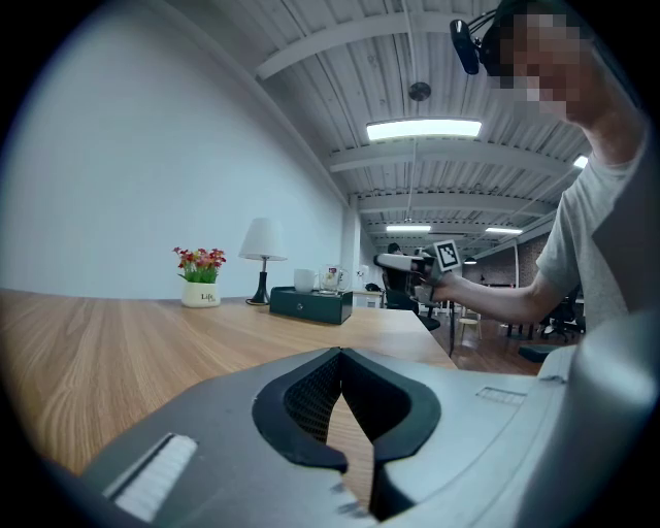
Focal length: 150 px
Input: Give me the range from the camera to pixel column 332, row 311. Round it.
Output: approx. 42 cm
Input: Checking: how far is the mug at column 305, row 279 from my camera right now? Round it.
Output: approx. 53 cm
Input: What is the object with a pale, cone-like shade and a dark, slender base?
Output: It is a table lamp.
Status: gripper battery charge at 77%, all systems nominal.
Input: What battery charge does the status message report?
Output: 77%
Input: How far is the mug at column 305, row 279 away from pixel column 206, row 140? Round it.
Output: approx. 105 cm
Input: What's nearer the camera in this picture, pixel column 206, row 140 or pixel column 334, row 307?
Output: pixel column 334, row 307
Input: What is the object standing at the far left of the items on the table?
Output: A potted flower plant
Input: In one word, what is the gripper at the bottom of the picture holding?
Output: Nothing
